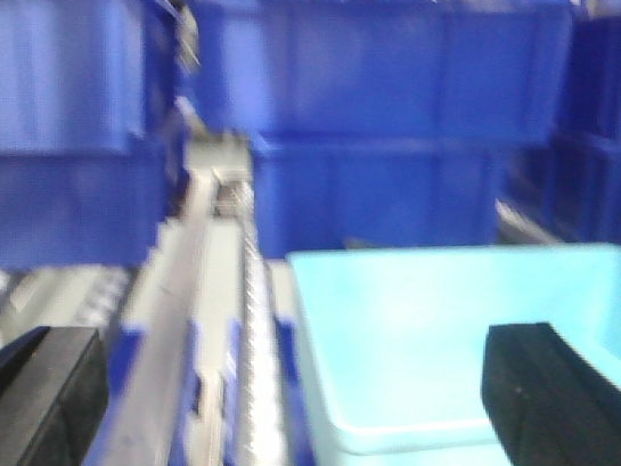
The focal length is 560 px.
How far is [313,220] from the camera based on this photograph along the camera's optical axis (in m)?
0.723

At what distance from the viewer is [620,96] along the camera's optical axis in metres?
0.735

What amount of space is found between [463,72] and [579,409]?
630mm

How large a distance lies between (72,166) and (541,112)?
564mm

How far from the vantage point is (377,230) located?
0.739m

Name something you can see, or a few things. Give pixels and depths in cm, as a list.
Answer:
- light cyan bin (472,336): 54.2 cm

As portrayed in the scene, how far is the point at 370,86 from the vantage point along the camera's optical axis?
2.202 ft

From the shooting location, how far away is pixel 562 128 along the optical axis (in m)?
0.831

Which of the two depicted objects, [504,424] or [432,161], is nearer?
[504,424]

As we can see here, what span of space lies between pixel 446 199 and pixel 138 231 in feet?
1.293

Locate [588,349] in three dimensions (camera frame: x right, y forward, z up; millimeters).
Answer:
(258, 548, -107)

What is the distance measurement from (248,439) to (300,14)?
45.0cm

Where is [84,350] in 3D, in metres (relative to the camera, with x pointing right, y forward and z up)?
(-0.043, 0.109, -0.022)

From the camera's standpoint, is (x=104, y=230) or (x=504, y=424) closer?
(x=504, y=424)

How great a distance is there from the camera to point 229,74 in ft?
2.137

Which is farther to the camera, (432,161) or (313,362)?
(432,161)

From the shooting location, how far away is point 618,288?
0.543 metres

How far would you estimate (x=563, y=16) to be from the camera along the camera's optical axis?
0.657 metres
